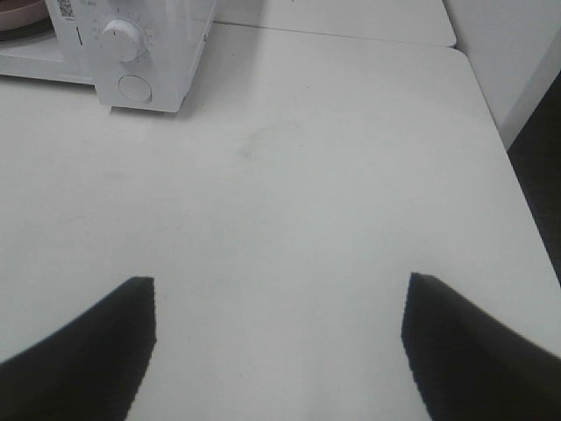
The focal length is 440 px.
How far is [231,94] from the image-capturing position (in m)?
0.579

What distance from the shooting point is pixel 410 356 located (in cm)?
11.7

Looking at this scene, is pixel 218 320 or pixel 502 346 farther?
pixel 218 320

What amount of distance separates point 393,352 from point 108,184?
32.3cm

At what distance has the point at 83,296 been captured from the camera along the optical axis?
37.8 centimetres

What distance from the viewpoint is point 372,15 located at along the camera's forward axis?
747 millimetres

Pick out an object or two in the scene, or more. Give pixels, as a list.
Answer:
- pink plate [17, 11]

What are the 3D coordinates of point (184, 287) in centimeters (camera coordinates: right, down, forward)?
(-8.5, 8.3, 39.0)

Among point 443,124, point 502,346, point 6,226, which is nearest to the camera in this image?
point 502,346

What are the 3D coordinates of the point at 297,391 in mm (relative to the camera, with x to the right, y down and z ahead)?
(13, 152, 339)

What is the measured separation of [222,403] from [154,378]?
0.183 ft

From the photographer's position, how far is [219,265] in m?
0.408

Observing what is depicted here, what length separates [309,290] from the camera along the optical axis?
0.397 meters

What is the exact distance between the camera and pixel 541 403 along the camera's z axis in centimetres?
6.4

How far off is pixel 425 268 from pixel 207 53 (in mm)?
425

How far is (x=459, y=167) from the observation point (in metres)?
0.522

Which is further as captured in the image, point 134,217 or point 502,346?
point 134,217

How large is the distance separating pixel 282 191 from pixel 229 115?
0.460 ft
